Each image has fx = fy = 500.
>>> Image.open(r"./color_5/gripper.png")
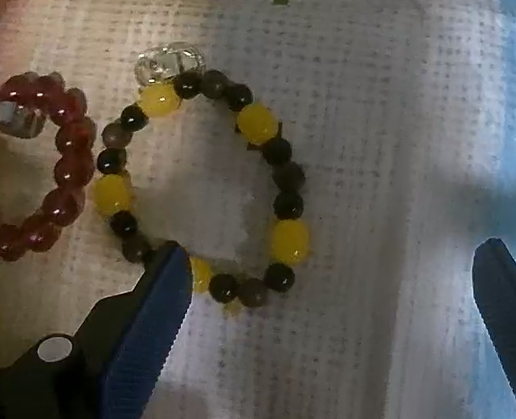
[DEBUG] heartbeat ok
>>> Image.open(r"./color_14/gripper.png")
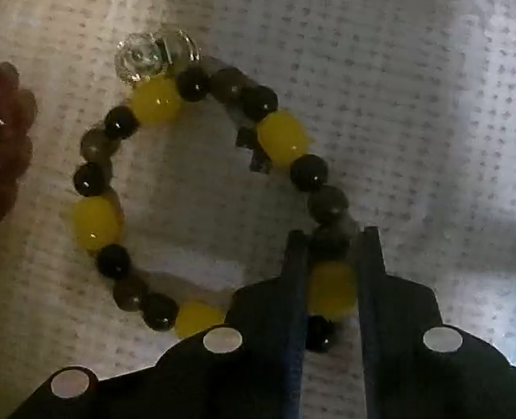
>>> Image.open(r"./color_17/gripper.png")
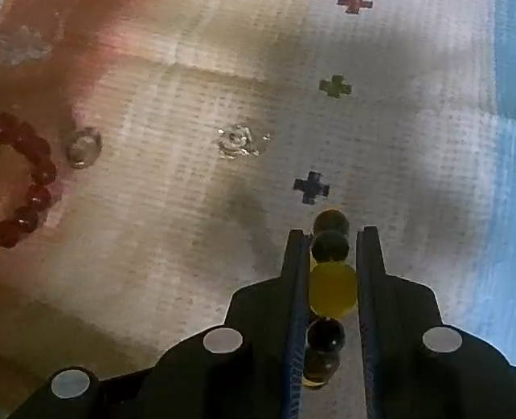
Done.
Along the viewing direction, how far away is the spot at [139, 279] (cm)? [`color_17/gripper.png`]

About 22.3 cm from the camera.

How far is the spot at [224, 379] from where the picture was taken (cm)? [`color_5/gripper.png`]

Somewhere near 15.6 cm.

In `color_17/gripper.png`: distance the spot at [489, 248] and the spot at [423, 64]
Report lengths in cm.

Estimated: 10.2 cm.

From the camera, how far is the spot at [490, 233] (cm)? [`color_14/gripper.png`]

Looks like 12.3 cm.

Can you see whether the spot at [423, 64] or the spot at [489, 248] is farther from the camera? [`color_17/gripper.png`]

The spot at [423, 64], by depth.

